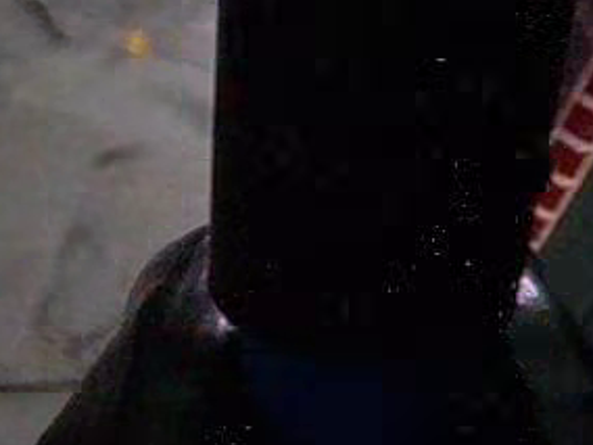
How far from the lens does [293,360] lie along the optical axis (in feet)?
0.204

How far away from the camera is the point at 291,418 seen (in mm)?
61

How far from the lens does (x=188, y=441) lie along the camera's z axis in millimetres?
57

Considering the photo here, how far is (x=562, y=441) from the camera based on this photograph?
0.199ft

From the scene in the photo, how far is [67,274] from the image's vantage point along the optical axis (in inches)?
44.58

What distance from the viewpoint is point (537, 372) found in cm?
6.4

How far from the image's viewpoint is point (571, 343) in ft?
0.223
